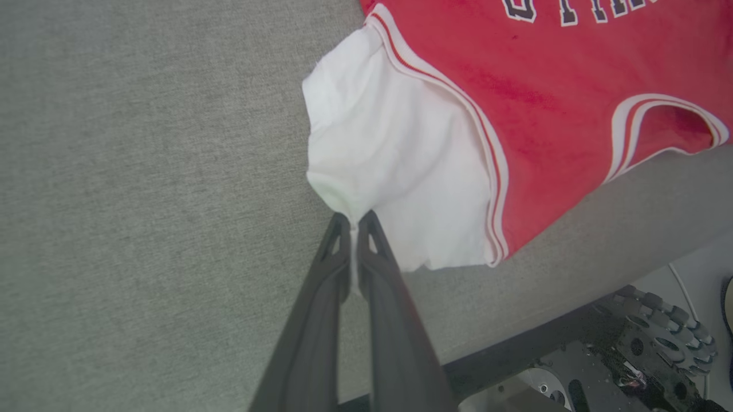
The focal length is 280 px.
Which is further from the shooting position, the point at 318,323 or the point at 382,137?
the point at 382,137

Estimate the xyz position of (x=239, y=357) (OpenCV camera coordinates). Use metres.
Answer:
(-0.064, 0.083, 0.143)

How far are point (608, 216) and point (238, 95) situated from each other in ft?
0.817

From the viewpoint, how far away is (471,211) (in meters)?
0.152

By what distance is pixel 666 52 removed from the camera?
0.646ft

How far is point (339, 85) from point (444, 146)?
64 millimetres

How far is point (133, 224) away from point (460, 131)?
176mm

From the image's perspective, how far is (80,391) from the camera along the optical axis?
12.9 cm

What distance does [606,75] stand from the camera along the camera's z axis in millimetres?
185

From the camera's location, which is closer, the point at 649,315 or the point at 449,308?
the point at 449,308

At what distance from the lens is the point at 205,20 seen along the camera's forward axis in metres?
0.156

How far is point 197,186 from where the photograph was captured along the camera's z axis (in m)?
0.144

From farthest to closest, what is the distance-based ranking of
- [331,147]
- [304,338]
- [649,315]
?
[649,315]
[331,147]
[304,338]

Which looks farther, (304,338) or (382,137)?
(382,137)

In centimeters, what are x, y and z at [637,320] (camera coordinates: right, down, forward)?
(38.3, 17.4, 37.3)

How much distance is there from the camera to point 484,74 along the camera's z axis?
16.9 centimetres

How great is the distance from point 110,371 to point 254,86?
163mm

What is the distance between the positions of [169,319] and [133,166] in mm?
79

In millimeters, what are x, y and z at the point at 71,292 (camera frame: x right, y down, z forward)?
(-144, 47, 131)

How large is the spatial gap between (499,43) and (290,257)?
0.182 metres

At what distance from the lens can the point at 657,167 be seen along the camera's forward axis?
198 millimetres

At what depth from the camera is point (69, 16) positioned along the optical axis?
14.8cm

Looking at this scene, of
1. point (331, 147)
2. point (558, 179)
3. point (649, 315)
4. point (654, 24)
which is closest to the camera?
point (331, 147)
